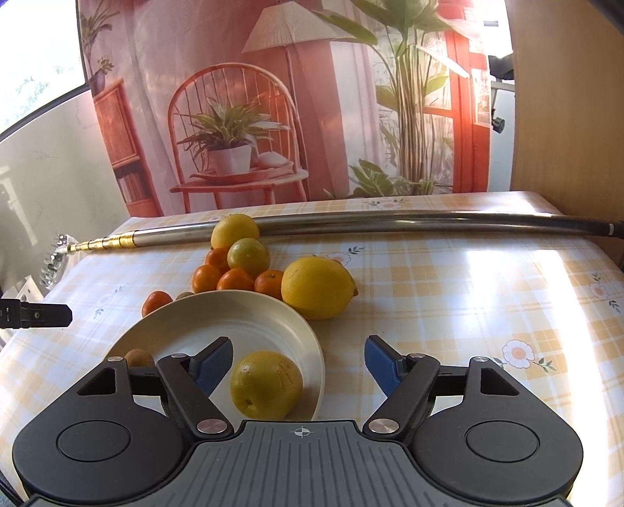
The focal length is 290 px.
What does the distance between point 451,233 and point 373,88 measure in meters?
0.46

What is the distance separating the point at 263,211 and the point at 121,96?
734 millimetres

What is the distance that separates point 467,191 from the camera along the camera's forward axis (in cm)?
64.7

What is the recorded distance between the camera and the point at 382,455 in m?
0.05

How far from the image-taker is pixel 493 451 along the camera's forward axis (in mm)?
42

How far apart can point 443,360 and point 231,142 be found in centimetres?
76.3

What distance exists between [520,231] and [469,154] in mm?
400

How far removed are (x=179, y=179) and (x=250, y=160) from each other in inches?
10.43

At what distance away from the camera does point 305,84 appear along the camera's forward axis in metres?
0.61

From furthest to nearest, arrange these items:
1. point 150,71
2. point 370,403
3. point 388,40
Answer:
point 150,71 > point 388,40 > point 370,403

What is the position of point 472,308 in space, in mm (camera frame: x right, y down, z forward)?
(157, 33, 231)

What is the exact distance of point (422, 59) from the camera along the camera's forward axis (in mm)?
495

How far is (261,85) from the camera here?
0.63 meters

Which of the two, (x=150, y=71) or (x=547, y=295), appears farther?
(x=150, y=71)

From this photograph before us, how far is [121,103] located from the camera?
710 mm

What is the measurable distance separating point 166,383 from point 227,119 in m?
0.80

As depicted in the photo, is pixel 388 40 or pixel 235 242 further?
pixel 388 40

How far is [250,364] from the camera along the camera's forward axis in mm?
168

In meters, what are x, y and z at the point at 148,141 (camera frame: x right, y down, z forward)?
(-0.489, -0.426, 0.789)

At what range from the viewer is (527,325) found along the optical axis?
0.646 ft

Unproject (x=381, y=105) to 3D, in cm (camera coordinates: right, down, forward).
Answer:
(19.8, -40.3, 59.9)

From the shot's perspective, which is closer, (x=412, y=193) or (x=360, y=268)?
(x=360, y=268)

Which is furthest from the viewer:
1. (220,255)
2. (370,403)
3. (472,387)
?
(220,255)
